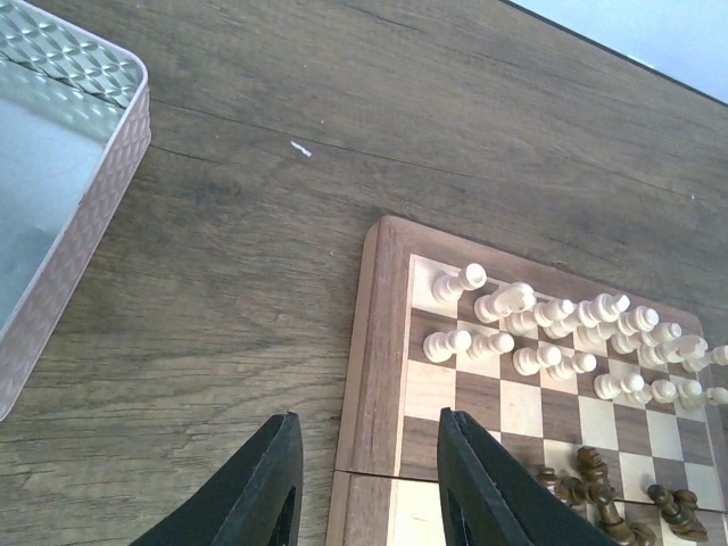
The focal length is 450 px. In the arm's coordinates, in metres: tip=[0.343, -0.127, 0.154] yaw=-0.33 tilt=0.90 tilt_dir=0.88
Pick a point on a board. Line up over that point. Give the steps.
Board: pixel (671, 446)
Going straight down, the gripper lands at: (251, 450)
Offset right in the image ≈ 0.275 m
Offset up in the image ≈ 0.001 m
Image right, in the arm's axes = (cos(yaw), sin(yaw)) = (cos(-0.33), sin(-0.33)) = (0.946, -0.324)
Image up, in the arm's axes = (-sin(yaw), cos(yaw)) = (0.324, 0.946)
Move = offset right × image right + offset up × image up = 0.275 × (0.946, -0.324) + 0.001 × (0.324, 0.946) = (0.260, -0.088) m
New position = tip + move = (0.343, -0.127) + (0.260, -0.088) = (0.603, -0.215) m
Length of the move = √(0.260² + (-0.088)²) = 0.274 m
Lined up before the move (within 0.02 m)? 0.274 ≥ 0.02, so no
